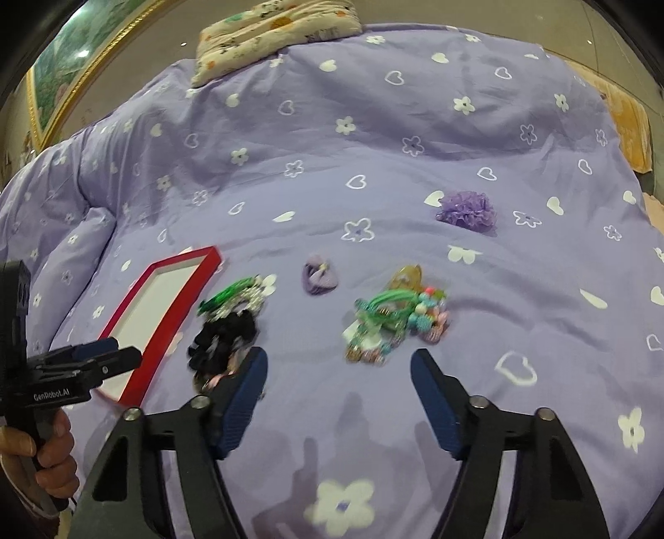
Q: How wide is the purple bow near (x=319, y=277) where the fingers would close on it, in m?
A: 0.036 meters
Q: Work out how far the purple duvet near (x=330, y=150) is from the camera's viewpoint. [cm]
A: 47.3 centimeters
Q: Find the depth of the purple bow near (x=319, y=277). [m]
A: 0.275 meters
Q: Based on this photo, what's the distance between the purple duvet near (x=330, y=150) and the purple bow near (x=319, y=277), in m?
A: 0.332 meters
